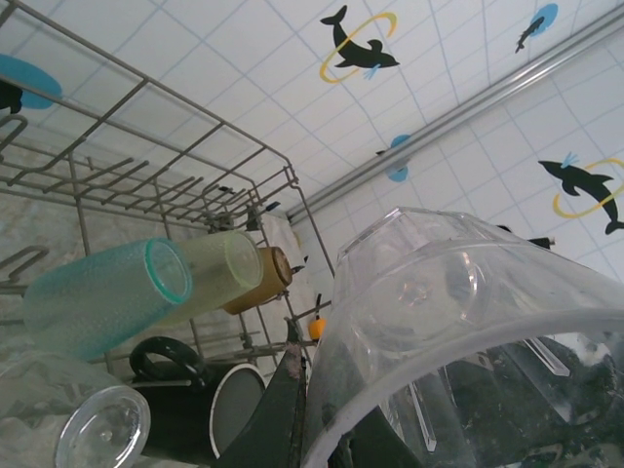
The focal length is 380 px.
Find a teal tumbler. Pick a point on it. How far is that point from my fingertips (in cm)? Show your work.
Where the fingertips would meet: pixel (316, 367), depth ≈ 9.6 cm
Teal tumbler: pixel (90, 304), depth ≈ 26.4 cm
Ahead = object depth - fingertip depth = 26.4 - 9.6 = 16.8 cm
Right of the fingertips ≈ -15.5 cm
Down from the fingertips ≈ 1.5 cm
Straight-line distance = √(ahead² + right² + down²) = √(16.8² + (-15.5)² + 1.5²) = 22.9 cm
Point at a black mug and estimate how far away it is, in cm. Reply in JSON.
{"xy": [200, 411], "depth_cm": 28.3}
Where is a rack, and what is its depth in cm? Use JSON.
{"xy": [63, 175], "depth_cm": 42.5}
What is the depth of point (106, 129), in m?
0.497
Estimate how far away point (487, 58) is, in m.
0.687
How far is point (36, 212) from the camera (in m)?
0.376
